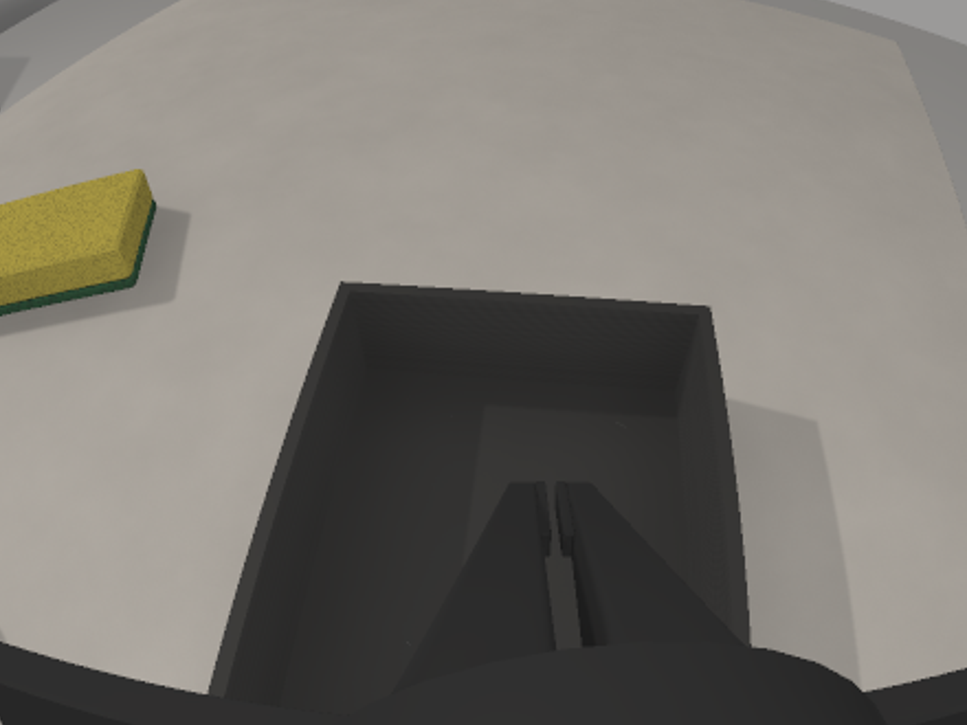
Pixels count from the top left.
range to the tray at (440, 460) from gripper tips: 114 millimeters
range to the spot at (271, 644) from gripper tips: 103 millimeters
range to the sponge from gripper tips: 286 millimeters
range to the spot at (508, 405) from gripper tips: 126 millimeters
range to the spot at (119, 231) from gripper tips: 265 millimeters
